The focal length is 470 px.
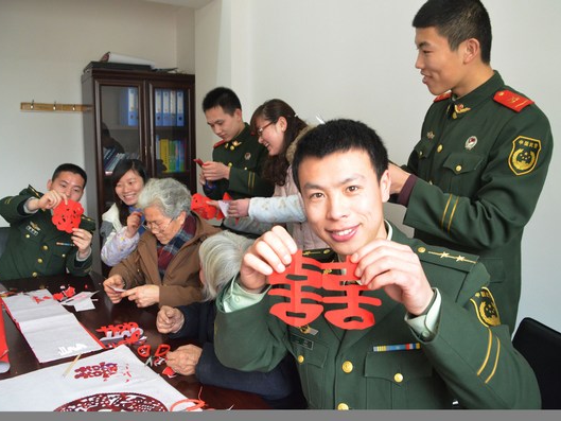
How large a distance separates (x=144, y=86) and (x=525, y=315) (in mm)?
4069

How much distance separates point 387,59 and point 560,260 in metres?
1.39

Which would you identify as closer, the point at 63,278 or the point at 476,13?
the point at 476,13

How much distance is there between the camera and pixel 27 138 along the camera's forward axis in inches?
191

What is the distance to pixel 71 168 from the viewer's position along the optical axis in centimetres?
300

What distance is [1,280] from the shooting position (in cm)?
281

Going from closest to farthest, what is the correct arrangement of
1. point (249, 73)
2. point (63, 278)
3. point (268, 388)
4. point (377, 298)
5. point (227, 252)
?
point (377, 298) < point (268, 388) < point (227, 252) < point (63, 278) < point (249, 73)

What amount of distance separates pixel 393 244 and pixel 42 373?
119cm

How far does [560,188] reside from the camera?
189cm

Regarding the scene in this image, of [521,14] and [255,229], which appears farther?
[255,229]

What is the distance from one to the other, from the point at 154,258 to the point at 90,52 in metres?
3.64

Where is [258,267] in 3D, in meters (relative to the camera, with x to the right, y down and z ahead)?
(-0.05, 0.12, 1.02)

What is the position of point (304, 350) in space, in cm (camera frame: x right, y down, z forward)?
(6, 37, 123)

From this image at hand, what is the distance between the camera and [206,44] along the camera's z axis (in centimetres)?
427

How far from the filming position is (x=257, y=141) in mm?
3094

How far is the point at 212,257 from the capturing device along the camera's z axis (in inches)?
69.0

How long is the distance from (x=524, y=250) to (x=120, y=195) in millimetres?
2365

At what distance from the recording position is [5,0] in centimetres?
465

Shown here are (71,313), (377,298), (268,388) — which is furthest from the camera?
(71,313)

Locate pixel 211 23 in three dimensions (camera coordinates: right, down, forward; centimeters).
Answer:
(-61, -164, 414)

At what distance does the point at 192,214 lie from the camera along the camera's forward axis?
2.42m

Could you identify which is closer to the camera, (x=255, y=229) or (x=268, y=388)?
(x=268, y=388)

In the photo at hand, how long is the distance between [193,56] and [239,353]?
4448 millimetres
